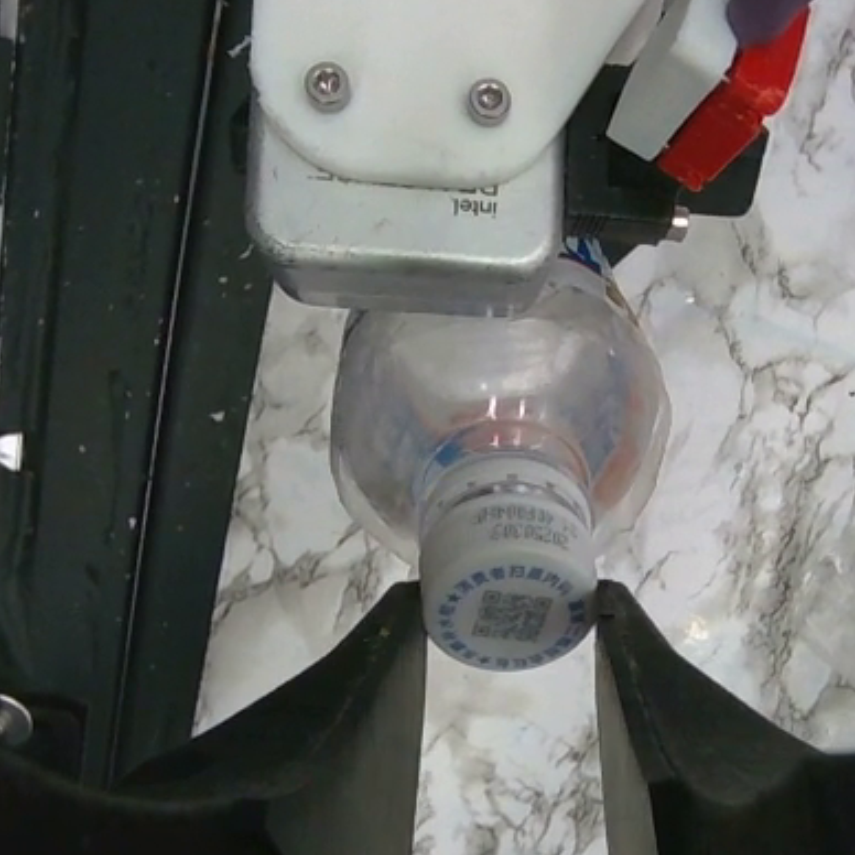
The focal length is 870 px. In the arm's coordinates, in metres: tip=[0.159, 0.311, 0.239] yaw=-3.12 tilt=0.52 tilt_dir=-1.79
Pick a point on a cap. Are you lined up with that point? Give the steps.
Cap: at (505, 547)
Going straight down, the gripper lands at: (512, 599)
Error right in the picture ≈ -0.002 m
Error up in the picture ≈ 0.017 m
Picture right, in the arm's axes = (cos(yaw), sin(yaw)) = (cos(-3.12), sin(-3.12)) = (-1.000, -0.022)
Picture up, in the arm's axes = (-sin(yaw), cos(yaw)) = (0.022, -1.000)
Move = error right × picture right + error up × picture up = -0.002 × (-1.000, -0.022) + 0.017 × (0.022, -1.000) = (0.002, -0.017) m
Target = tip + move = (0.159, 0.311) + (0.002, -0.017) = (0.161, 0.294) m
Length of the move = √(0.002² + (-0.017)²) = 0.017 m
Lined up (within 0.02 m)? 0.017 < 0.02, so yes
